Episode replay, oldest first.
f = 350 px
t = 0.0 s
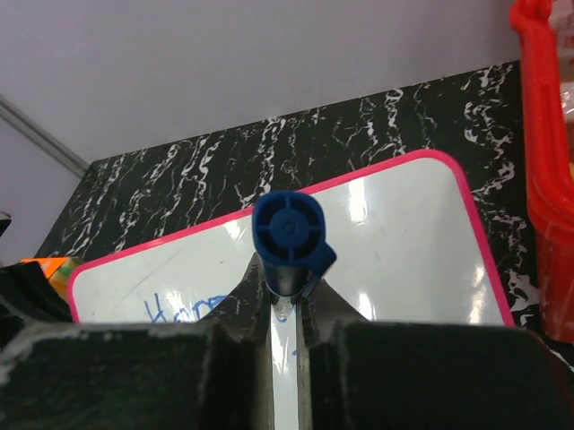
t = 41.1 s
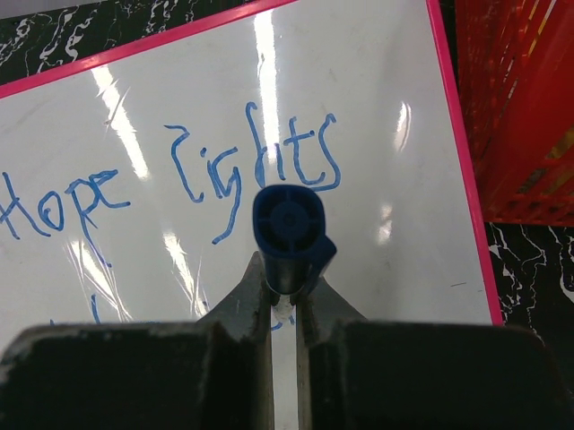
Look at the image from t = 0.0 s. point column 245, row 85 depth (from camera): 610mm
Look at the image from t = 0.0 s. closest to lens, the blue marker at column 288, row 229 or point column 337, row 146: the blue marker at column 288, row 229
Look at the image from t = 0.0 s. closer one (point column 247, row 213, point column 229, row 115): point column 247, row 213
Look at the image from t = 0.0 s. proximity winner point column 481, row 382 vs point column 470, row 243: point column 481, row 382
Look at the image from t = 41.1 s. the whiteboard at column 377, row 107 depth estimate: 187mm
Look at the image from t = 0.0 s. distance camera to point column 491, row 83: 496mm
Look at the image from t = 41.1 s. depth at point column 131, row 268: 209mm
